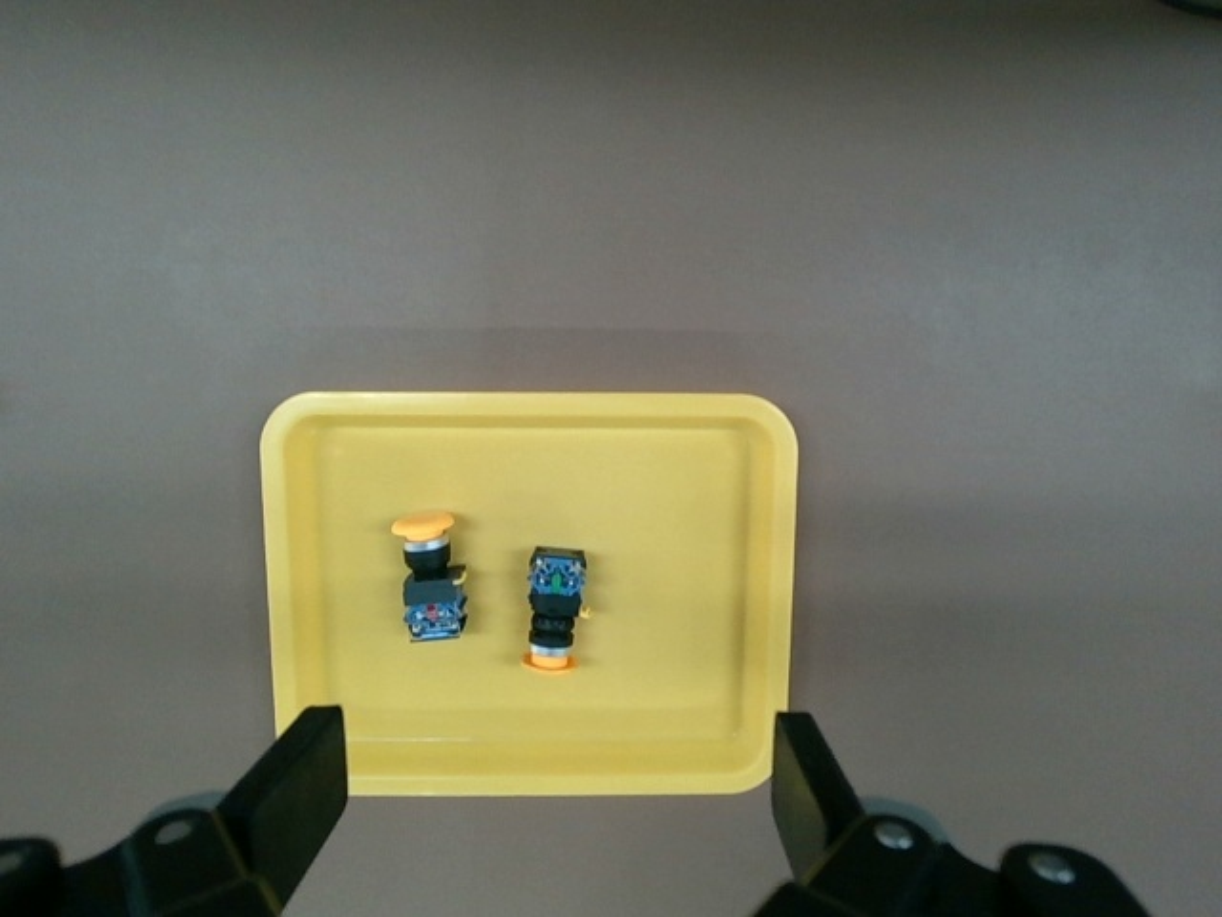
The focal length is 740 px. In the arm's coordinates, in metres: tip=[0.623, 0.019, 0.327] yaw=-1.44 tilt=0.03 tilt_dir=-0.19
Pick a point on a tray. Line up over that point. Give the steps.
Tray: pixel (671, 711)
Spot straight below the gripper: (589, 509)
Error right in the picture ≈ 0.054 m
Error up in the picture ≈ -0.142 m
Picture right, in the arm's axes = (cos(yaw), sin(yaw)) = (cos(-1.44), sin(-1.44)) = (0.130, -0.991)
Picture up, in the arm's axes = (-sin(yaw), cos(yaw)) = (0.991, 0.130)
Move = error right × picture right + error up × picture up = 0.054 × (0.130, -0.991) + (-0.142) × (0.991, 0.130) = (-0.134, -0.072) m
Target = tip + move = (0.623, 0.019) + (-0.134, -0.072) = (0.489, -0.053) m
Length of the move = √((-0.134)² + (-0.072)²) = 0.152 m
Lined up before the move (within 0.02 m)? 0.152 ≥ 0.02, so no
